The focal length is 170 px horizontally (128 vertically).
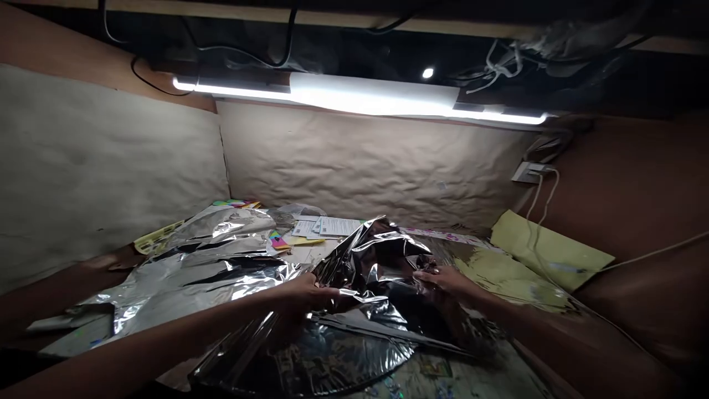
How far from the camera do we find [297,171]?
679mm

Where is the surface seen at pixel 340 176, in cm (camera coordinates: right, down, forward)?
(-2.3, -11.6, 67.1)

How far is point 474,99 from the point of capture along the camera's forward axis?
37.5 cm

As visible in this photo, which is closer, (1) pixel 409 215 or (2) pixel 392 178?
(2) pixel 392 178

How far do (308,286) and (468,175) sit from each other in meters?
0.713

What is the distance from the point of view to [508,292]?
1.730 feet

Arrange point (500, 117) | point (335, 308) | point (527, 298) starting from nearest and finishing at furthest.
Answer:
point (335, 308) < point (500, 117) < point (527, 298)

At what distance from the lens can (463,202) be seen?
27.83 inches

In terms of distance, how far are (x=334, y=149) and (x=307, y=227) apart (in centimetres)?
39.3

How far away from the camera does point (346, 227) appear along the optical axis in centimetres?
69.0

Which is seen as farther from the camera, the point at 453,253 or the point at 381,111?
the point at 453,253

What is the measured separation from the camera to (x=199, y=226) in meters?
0.589

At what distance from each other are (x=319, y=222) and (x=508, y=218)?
74.6 cm

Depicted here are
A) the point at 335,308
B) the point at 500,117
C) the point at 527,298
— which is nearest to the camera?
the point at 335,308

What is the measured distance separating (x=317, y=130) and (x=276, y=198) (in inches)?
16.19

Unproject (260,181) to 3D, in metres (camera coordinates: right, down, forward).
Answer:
(-0.358, -0.100, 0.719)

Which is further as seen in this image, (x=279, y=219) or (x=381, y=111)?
(x=279, y=219)

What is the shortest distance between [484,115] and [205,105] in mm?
763

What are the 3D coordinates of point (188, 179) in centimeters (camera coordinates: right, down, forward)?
(-48.1, -8.1, 52.7)

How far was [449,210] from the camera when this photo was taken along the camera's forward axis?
0.722 meters

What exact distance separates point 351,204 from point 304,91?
0.507 metres

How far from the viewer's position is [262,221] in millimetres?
634

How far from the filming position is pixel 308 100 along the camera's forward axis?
398mm
